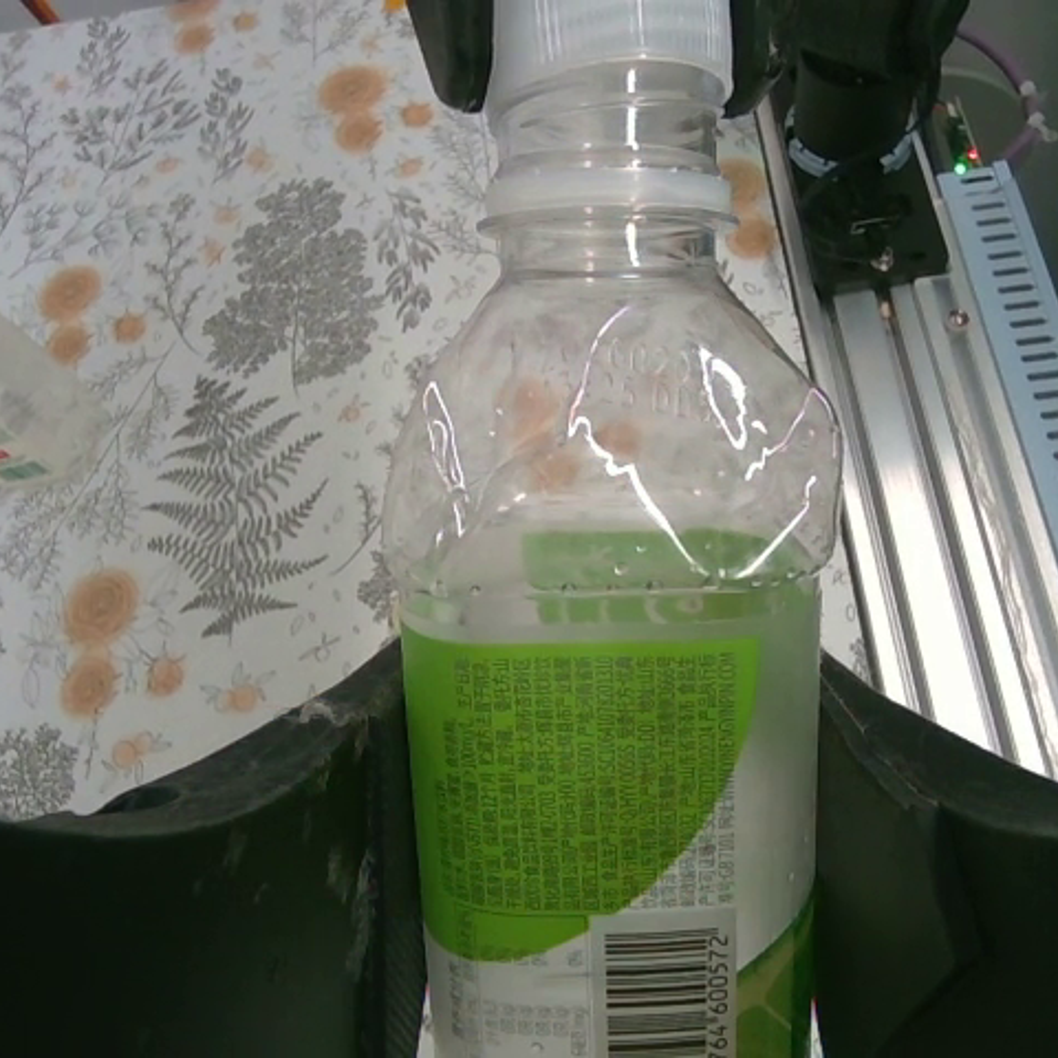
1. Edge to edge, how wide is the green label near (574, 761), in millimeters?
Somewhere near 35 millimeters.
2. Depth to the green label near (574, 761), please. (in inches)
That's 3.7 inches.
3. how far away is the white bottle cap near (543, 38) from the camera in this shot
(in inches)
Somewhere near 3.8 inches.
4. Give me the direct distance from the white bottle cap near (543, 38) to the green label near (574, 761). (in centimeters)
Somewhere around 8.1 centimeters.
